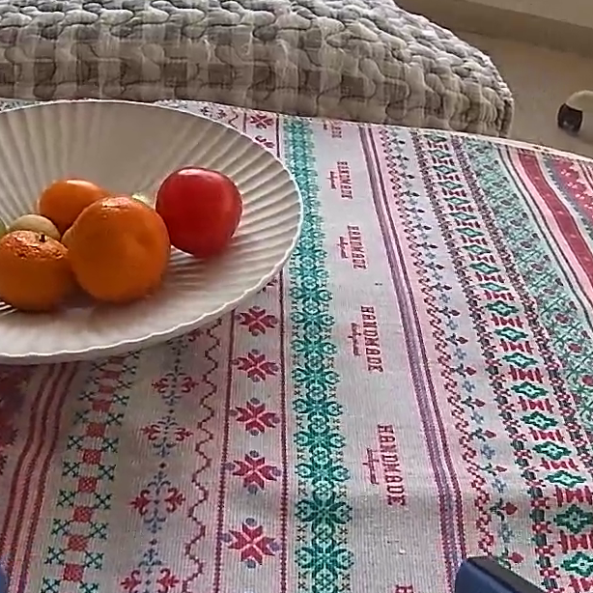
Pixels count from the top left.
If someone accidentally deleted half the image and the red tomato at (196,202) vanished, which half went, right or left? Format: JSON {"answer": "left"}
Suppose a fan blew on the mandarin at (121,245) from the side that faces the centre of the picture. Which way would it get pushed, right or left? Format: JSON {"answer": "left"}
